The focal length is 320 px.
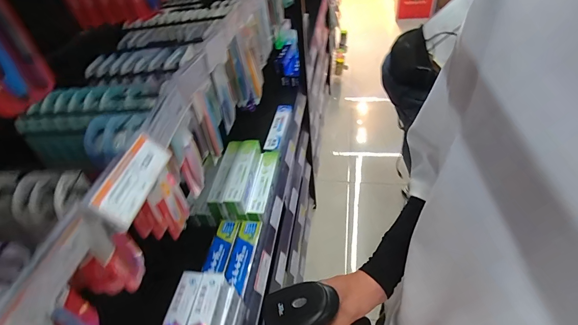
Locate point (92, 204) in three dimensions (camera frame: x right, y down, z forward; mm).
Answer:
(-166, 35, 267)

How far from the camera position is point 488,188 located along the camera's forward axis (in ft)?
0.833

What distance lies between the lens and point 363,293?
395 millimetres

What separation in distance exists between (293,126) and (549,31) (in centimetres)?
94.4

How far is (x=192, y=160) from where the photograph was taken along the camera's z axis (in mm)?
562

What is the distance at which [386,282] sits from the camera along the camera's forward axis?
430 mm

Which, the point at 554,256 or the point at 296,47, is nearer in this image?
the point at 554,256

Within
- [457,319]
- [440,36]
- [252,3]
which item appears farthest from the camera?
[440,36]

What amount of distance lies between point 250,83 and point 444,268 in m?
0.623

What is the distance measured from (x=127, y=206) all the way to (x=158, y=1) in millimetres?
507

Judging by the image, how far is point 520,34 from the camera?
0.232 metres

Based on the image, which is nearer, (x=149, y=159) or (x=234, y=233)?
(x=149, y=159)

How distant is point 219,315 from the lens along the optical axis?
560 millimetres

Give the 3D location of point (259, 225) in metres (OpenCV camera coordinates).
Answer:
(-0.072, 0.155, 0.774)

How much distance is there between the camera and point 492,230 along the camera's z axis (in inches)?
9.99

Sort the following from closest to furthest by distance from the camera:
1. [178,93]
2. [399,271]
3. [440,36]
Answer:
[178,93], [399,271], [440,36]

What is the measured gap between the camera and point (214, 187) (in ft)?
2.640

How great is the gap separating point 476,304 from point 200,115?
19.64 inches

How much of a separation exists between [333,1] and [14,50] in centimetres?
235.3

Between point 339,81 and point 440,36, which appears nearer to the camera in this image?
point 440,36

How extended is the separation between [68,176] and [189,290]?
32.1cm

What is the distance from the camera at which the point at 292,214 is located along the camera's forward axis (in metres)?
1.133

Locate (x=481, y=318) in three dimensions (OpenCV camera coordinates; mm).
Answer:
(166, 135, 274)
